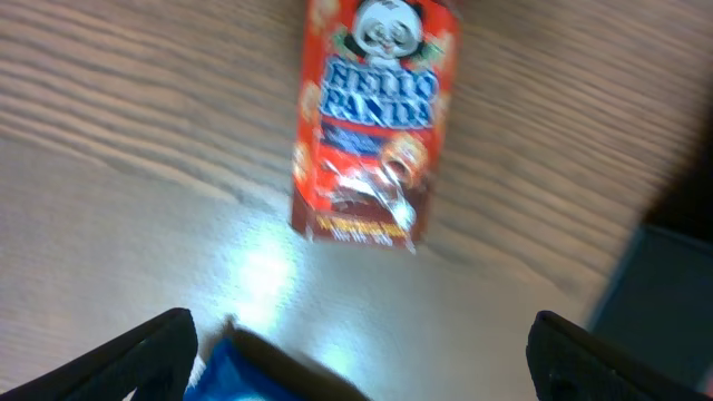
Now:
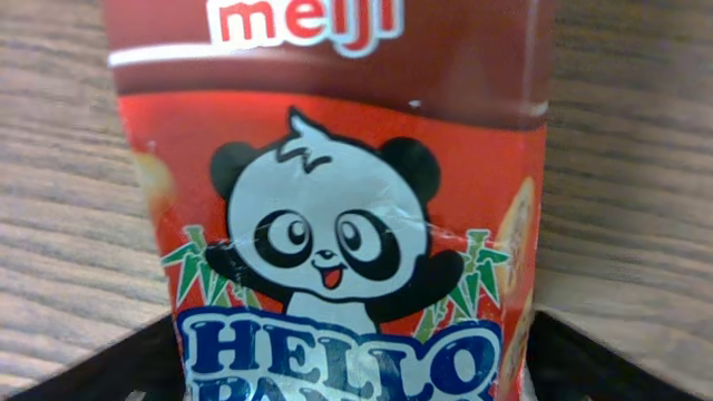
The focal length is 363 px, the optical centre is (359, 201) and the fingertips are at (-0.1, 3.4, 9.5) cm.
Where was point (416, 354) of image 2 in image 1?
[413, 79]
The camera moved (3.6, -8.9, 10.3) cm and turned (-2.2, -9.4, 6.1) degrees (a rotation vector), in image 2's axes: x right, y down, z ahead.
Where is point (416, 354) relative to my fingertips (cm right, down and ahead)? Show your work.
Match in image 1: (413, 79)
Lens distortion: small
Without the rotation = (413, 79) rotated by (2.2, 9.4, -6.1) degrees = (462, 50)
Shift in y = 50 - 354 = -304 px
Pixels from centre = 50 - 201 = -151 px
Depth = (focal length · move down - pixels from centre · move ahead) / shift = (363 · (-8.9) - (-151) · 10.3) / (-304) = (-3230.7 - (-1555.3)) / (-304) = -1675.4 / (-304) = 5.5 cm
Right of the camera = (x - centre x) · depth / focal length = (416 - 359) · 5.5 / 363 = 0.9 cm
Down from the camera = (y - centre y) · depth / focal length = (354 - 201) · 5.5 / 363 = 2.3 cm
Offset = (right, down, depth) - fingertips = (0.9, 2.3, 5.5) - (-0.1, 3.4, 9.5) = (1.0, -1.1, -4.0) cm
Is that point where the fingertips would close? no
